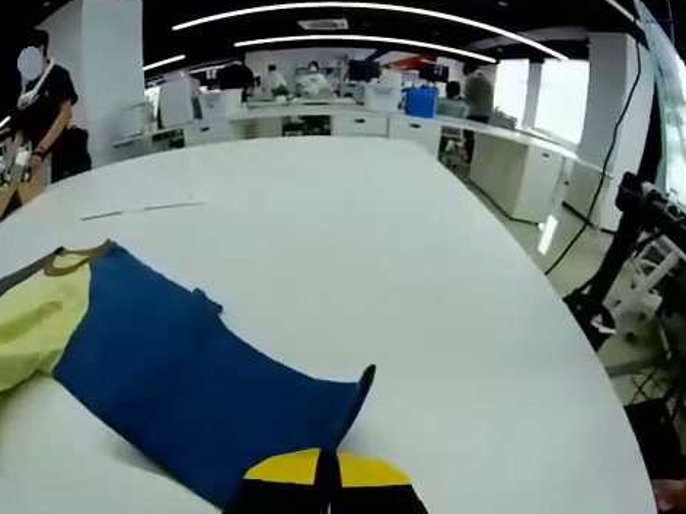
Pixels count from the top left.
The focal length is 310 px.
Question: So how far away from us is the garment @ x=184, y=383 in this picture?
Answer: 16.7cm

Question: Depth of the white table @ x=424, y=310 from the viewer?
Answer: 24.6cm

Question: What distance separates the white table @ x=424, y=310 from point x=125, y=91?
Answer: 361.4cm

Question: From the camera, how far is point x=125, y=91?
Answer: 231.7cm

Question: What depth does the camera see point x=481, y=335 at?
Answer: 22.3cm

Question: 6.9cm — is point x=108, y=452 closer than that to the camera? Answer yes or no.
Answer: no

